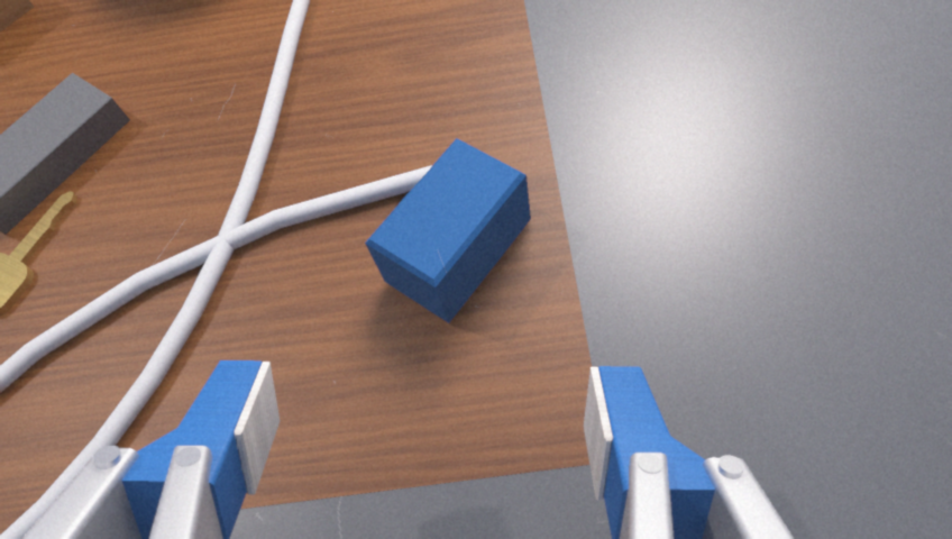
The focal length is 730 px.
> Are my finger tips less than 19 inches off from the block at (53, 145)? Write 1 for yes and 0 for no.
1
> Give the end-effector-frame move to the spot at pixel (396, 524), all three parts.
left: 0 inches / down: 2 inches / forward: 0 inches
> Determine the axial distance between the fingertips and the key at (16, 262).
roughly 4 inches
